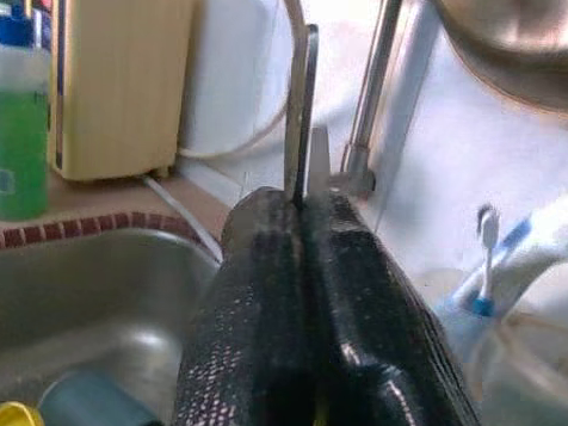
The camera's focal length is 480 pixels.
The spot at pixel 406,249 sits 44.2 cm from the camera.
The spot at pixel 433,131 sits 41.1 cm from the camera.
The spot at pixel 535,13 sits 27.9 cm from the camera.
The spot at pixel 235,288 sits 6.6 cm from the camera.
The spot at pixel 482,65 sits 32.7 cm from the camera.
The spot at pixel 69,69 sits 48.3 cm from the camera.
